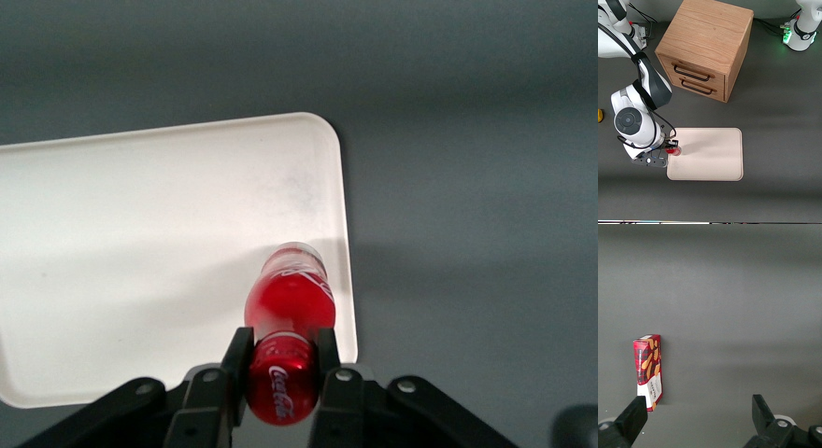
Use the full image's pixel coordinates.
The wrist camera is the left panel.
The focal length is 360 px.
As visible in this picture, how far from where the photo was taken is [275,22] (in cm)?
32.1

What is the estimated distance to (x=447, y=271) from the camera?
1.157 ft

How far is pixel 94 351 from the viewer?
367 millimetres

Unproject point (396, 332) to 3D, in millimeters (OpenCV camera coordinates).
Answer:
(93, 110, 362)

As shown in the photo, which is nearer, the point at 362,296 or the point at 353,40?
the point at 353,40

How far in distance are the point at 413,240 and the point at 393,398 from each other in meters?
0.264

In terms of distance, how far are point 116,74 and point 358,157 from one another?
236mm

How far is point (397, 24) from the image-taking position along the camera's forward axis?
1.051 ft

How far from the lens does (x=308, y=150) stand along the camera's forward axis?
334mm

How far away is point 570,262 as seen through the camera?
1.150 feet

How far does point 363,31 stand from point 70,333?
411 mm

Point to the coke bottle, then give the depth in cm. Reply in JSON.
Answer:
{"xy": [286, 321], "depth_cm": 16.4}

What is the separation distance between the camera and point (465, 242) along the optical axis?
34.8 centimetres

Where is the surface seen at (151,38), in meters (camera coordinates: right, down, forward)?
(-0.137, -0.169, 0.324)

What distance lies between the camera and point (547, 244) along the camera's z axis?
1.142ft

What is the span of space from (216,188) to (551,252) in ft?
1.085

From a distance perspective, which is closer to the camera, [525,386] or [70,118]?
[70,118]
